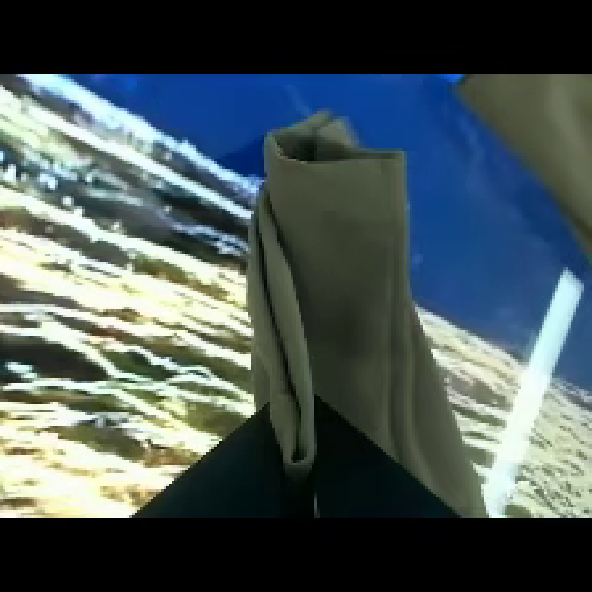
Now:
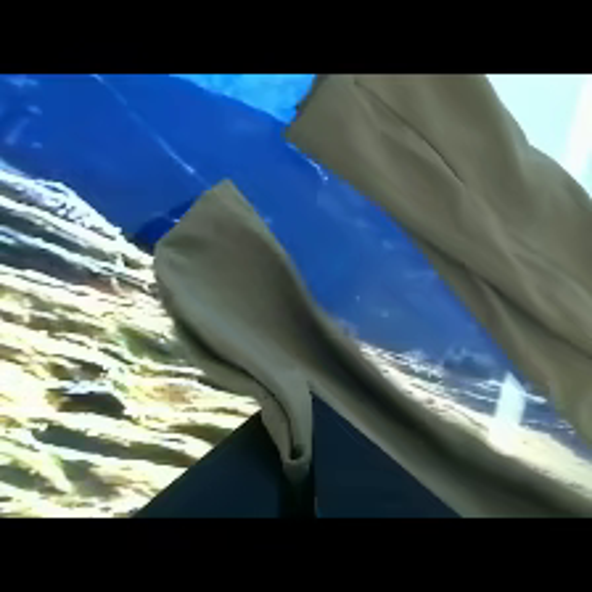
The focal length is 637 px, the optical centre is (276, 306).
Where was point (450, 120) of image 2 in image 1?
out of view
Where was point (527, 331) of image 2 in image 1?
out of view
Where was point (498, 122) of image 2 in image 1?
out of view
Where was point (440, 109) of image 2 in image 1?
out of view
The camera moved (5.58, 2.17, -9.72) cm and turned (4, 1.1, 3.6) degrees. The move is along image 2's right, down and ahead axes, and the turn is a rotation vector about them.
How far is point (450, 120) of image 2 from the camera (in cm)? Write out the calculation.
In image 1: out of view, so can't triangulate
Estimated depth ≈ 41.0 cm
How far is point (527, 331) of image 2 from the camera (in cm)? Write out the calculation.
In image 1: out of view, so can't triangulate
Estimated depth ≈ 45.2 cm
